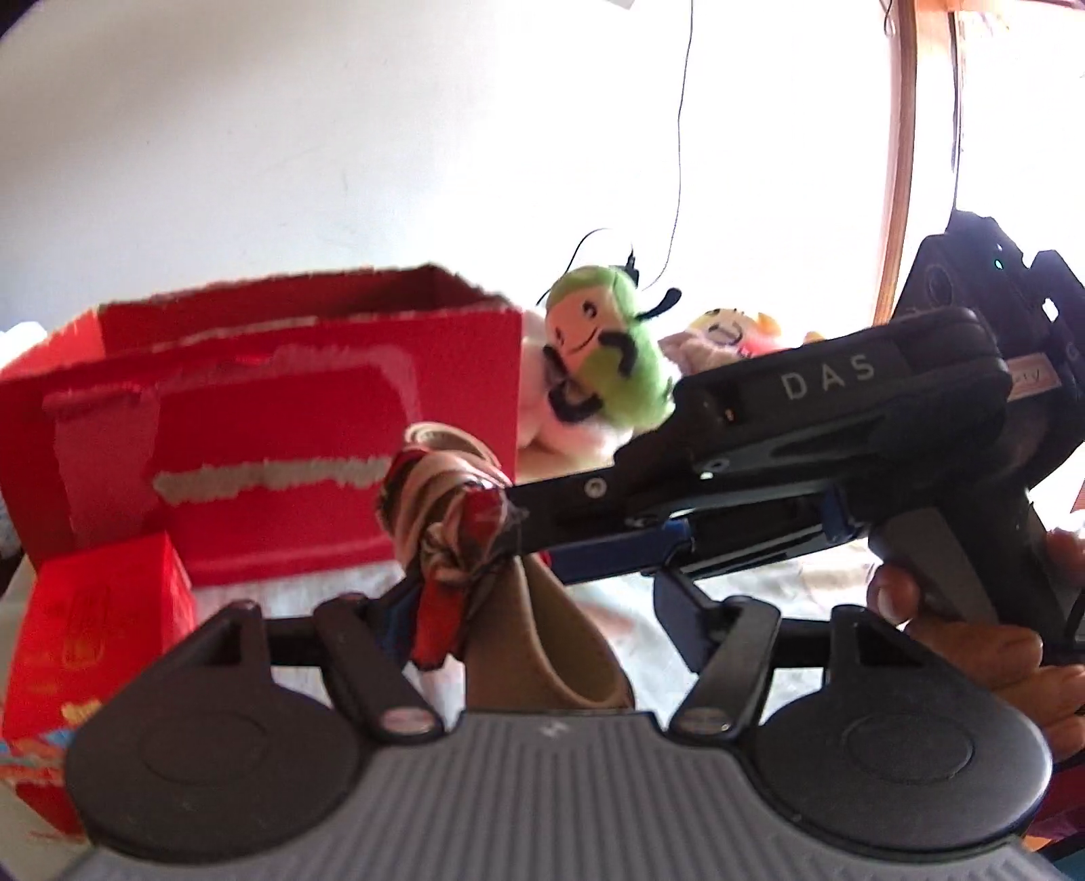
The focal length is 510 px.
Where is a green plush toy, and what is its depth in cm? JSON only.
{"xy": [608, 359], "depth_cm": 34.2}
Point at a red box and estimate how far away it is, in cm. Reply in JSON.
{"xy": [239, 420], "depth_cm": 18.7}
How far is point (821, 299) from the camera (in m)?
1.193
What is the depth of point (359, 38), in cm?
52.8
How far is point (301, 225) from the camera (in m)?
0.642
